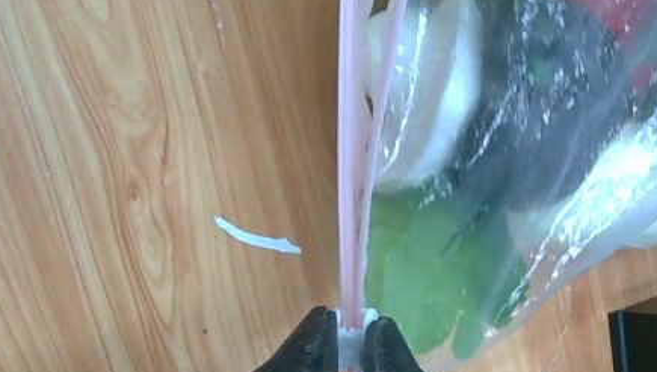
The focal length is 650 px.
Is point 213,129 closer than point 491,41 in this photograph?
No

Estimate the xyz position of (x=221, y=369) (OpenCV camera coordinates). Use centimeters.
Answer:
(-3.6, 6.2, 21.7)

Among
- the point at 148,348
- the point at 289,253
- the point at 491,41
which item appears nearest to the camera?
the point at 491,41

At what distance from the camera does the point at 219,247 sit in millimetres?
220

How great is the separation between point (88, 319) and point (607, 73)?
6.79 inches

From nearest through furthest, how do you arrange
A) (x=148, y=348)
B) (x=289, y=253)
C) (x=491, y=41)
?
(x=491, y=41), (x=148, y=348), (x=289, y=253)

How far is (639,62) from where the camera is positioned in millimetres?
192

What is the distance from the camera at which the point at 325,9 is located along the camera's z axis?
24.8 centimetres

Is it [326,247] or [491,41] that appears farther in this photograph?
[326,247]

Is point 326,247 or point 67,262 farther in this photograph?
point 326,247

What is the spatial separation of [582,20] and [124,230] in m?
0.151

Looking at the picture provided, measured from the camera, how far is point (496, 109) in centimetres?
18.6

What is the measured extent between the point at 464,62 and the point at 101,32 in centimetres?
11.1

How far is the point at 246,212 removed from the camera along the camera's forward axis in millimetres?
226

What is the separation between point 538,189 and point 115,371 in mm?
140

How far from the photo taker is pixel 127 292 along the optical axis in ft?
0.670

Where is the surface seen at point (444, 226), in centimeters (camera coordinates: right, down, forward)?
(3.4, 1.2, 18.7)

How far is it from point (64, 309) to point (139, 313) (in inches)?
0.86

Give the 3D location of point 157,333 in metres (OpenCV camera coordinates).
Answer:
(-0.054, 0.047, 0.207)

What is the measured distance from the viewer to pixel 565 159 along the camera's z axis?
19.1 cm

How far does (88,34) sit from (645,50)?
6.61 inches

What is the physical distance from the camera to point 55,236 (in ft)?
0.643

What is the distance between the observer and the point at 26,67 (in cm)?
19.7
